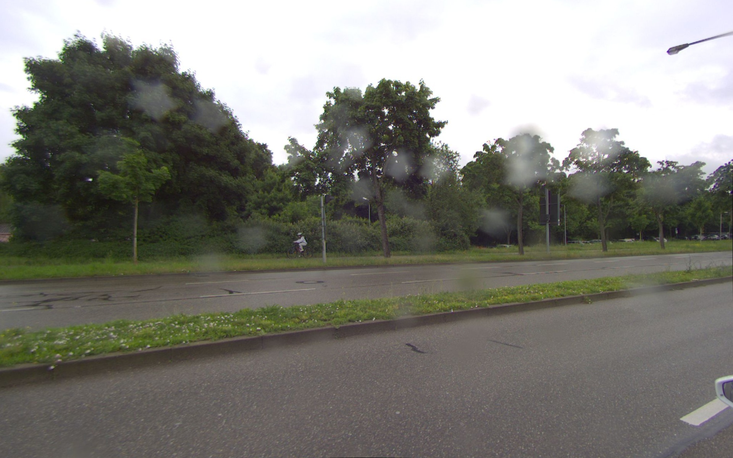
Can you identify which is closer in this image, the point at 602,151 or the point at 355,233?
the point at 355,233

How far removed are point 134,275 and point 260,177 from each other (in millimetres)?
33188

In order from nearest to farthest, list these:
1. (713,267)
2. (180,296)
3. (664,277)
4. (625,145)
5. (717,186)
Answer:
(180,296) < (664,277) < (713,267) < (625,145) < (717,186)

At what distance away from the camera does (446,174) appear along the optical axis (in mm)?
36027

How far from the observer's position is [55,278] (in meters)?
13.1

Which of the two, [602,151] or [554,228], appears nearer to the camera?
[602,151]

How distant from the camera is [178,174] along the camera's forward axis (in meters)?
21.4

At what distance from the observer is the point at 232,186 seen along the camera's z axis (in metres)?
23.1

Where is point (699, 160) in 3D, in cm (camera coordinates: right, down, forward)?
(3372, -694, 3838)

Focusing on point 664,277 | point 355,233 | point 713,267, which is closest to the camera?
point 664,277

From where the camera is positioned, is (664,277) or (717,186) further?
(717,186)

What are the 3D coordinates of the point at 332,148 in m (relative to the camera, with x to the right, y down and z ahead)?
(-2.17, -4.70, 22.08)

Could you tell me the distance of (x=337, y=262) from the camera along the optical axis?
18.8 m

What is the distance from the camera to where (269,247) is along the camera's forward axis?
79.5 feet

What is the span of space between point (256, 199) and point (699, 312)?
35.1 m

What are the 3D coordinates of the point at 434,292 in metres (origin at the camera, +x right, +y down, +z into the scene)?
(1.21, 1.09, 6.97)

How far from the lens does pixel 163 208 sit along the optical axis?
22670 mm

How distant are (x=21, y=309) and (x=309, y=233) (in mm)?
19335

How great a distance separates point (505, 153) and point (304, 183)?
17.7 m

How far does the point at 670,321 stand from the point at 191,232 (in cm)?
2238

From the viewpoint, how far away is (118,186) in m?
14.8

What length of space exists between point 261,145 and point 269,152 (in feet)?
3.84

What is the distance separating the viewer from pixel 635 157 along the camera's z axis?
33.1 meters
